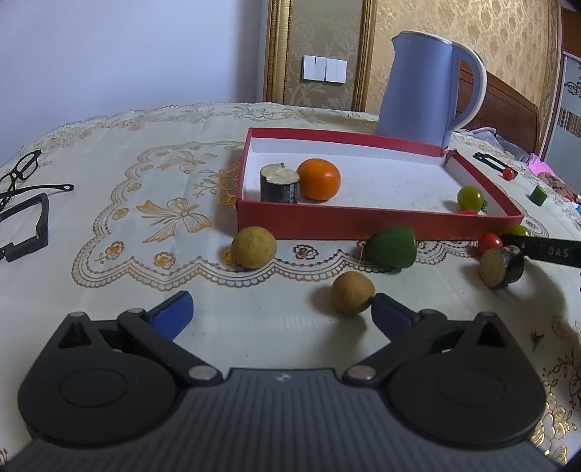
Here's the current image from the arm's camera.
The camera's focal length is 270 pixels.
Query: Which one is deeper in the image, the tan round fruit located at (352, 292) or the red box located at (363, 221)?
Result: the red box
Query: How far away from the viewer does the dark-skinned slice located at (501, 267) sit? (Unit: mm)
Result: 164 millimetres
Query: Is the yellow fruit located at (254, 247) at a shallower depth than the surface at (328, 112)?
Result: yes
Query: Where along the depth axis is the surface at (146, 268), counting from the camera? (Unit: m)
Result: 0.171 metres
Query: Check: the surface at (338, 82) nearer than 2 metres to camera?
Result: yes
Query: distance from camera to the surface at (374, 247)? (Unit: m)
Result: 0.187 metres
